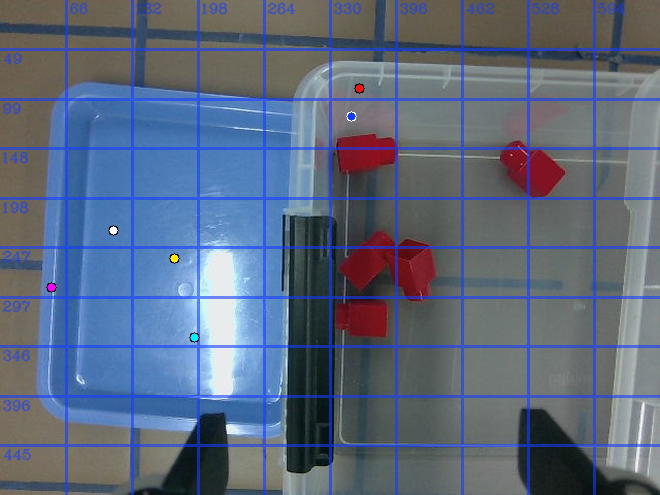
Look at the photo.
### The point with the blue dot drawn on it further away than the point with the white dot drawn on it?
no

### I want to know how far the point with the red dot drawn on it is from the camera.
It's 338 mm away.

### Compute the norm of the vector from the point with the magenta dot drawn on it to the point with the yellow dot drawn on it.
119 mm

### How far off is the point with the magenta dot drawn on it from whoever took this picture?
Estimated at 467 mm.

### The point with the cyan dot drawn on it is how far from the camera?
497 mm from the camera.

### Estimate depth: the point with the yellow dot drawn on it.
492 mm.

